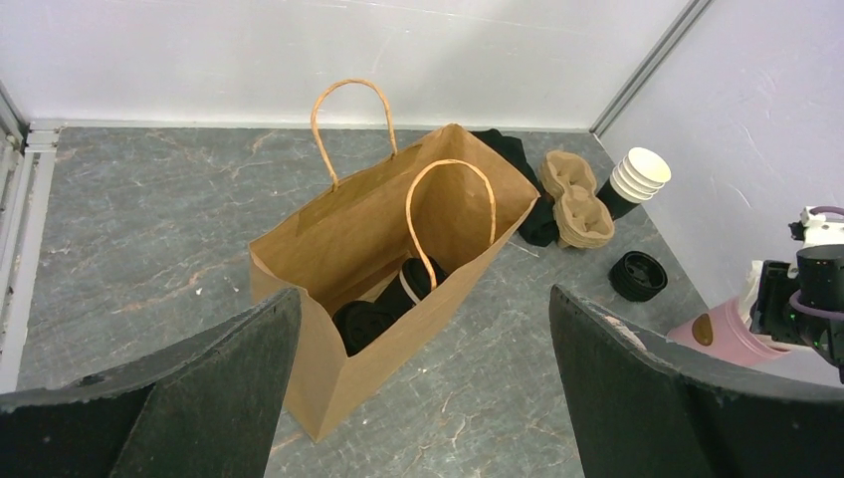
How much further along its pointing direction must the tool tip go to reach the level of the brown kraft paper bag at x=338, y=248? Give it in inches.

8.3 in

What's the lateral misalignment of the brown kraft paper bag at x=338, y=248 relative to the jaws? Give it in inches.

Left by 3.7 in

